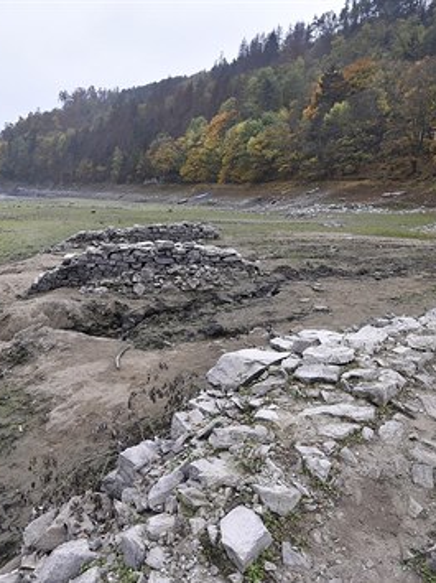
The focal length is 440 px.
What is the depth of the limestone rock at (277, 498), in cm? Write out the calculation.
Edges: (253, 487), (301, 498)
Physical span: about 34.9 cm
Span in the image = sqrt((301 - 253)^2 + (498 - 487)^2) = 49 px
Depth = focal length * physical span / span in the image = 440 * 34.9 / 49 = 313.4 cm
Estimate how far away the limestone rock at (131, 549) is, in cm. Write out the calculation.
Edges: (133, 526), (133, 568)
Physical span: about 27.8 cm
Span in the image = 568 - 526 = 42 px
Depth = focal length * physical span / span in the image = 440 * 27.8 / 42 = 291.2 cm
